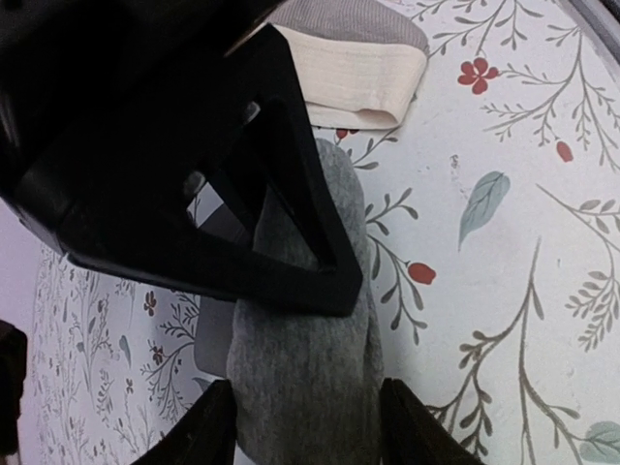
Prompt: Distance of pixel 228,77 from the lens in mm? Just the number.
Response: 64

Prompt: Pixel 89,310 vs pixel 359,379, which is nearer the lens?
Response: pixel 359,379

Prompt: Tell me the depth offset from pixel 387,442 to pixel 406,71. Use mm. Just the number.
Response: 41

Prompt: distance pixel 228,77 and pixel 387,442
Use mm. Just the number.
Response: 103

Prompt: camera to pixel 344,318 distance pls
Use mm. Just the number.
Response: 92

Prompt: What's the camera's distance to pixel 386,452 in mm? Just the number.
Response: 80

